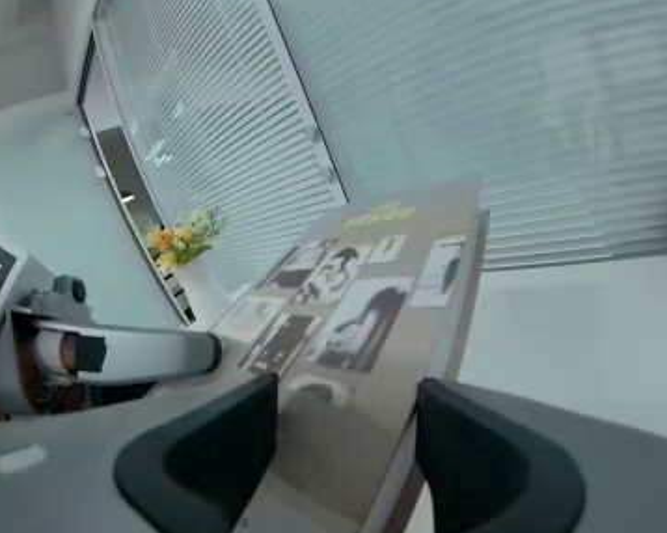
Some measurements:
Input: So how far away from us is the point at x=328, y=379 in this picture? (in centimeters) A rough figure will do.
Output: around 11 centimeters
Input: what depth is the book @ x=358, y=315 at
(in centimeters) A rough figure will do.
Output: around 12 centimeters
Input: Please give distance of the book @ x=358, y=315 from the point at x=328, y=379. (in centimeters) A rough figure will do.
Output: around 3 centimeters
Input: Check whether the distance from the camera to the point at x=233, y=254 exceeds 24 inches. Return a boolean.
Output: true
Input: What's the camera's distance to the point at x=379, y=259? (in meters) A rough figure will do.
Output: around 0.14 meters
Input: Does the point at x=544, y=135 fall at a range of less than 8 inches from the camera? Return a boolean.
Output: false
